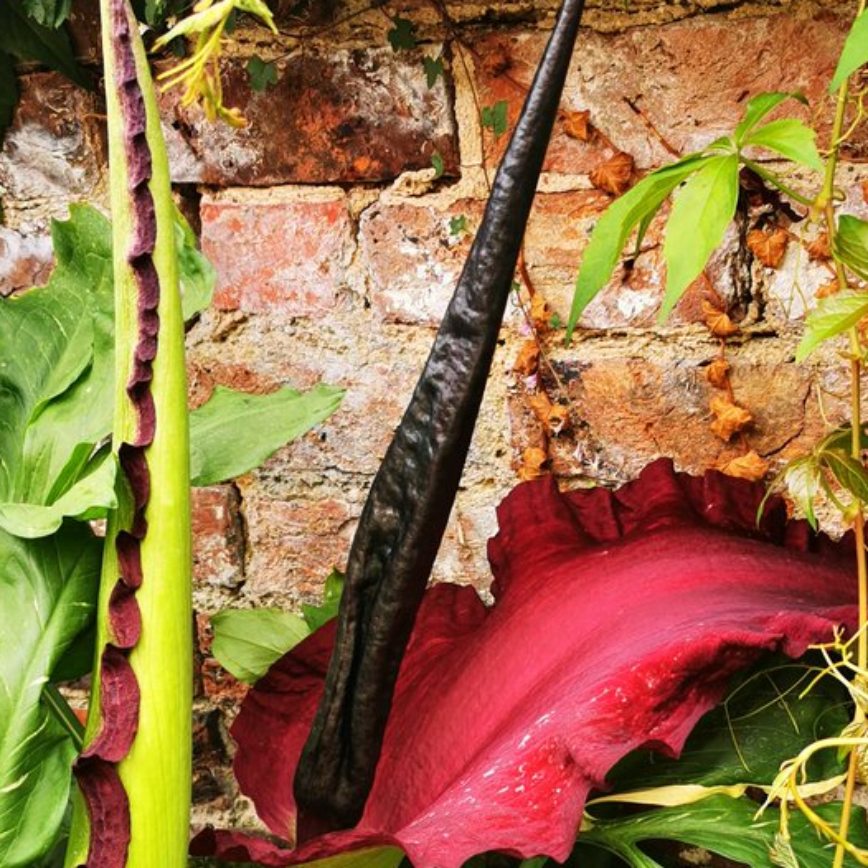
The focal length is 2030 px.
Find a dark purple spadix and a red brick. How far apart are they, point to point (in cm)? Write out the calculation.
Dark purple spadix: at (421, 466), depth ≈ 79.1 cm
Red brick: at (319, 121), depth ≈ 103.9 cm
Difference in the image plane ≈ 20.5 cm
Depth difference = 103.9 - 79.1 = 24.8 cm
Total distance = √(difference in the image plane² + depth difference²) = √(20.5² + 24.8²) = 32.2 cm
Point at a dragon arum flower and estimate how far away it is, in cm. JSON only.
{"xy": [576, 690], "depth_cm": 81.6}
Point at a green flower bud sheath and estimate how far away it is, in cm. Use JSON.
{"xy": [124, 792], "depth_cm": 76.3}
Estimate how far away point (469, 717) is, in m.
0.885
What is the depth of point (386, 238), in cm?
104.4
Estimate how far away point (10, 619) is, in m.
0.798
